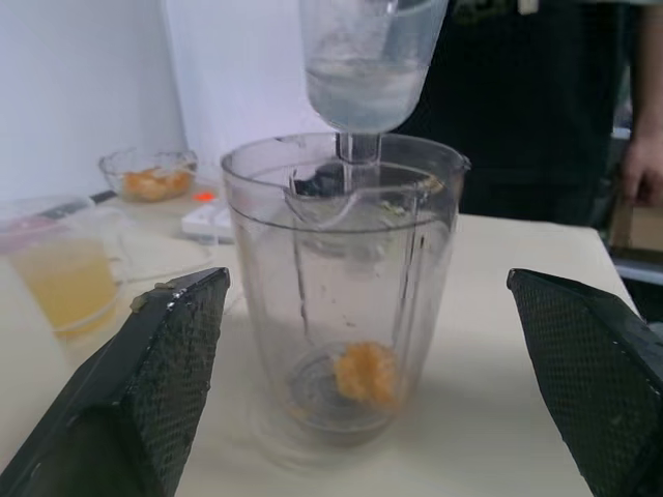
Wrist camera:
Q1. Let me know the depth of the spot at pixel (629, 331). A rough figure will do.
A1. 0.06m

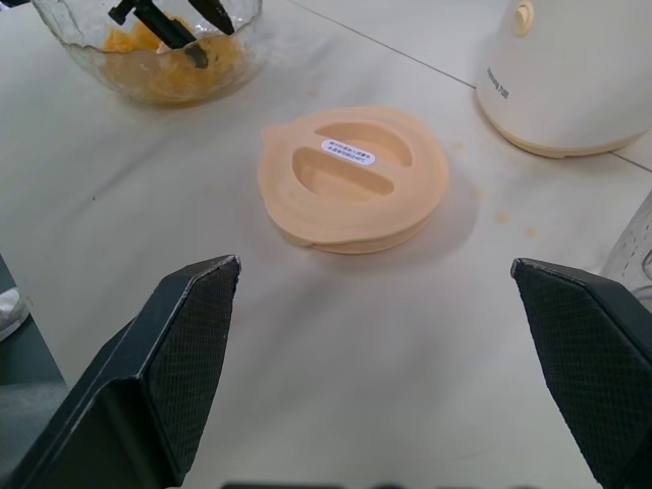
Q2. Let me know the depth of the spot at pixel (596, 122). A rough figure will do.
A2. 0.27m

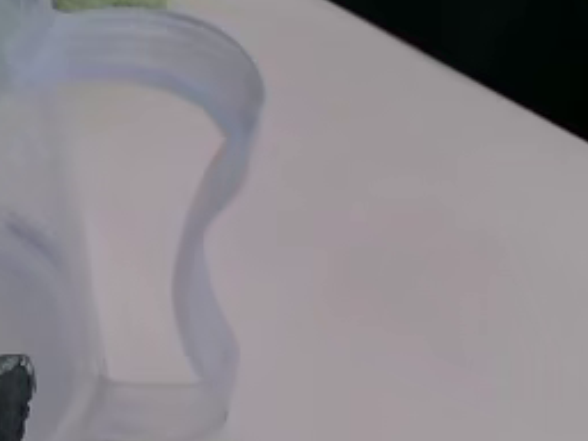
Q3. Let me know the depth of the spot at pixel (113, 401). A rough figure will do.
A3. 0.16m

